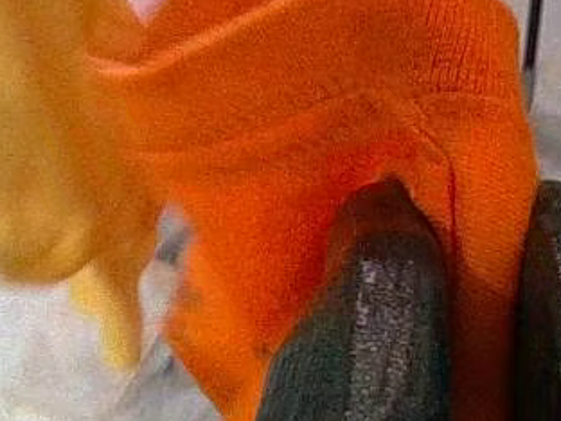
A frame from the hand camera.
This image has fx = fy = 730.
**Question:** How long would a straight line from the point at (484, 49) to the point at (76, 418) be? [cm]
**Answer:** 82.7 cm

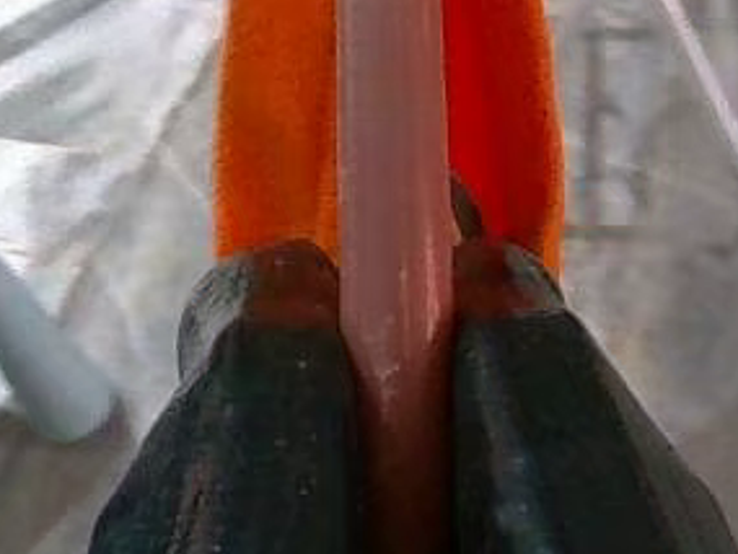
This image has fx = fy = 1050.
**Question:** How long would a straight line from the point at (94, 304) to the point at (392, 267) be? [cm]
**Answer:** 107.0 cm

